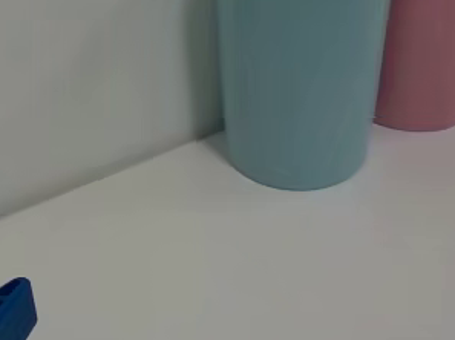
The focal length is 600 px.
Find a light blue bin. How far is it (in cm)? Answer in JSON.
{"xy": [305, 48], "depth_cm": 49.6}
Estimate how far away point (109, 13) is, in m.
0.529
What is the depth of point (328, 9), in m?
0.477
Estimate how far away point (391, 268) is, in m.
0.486
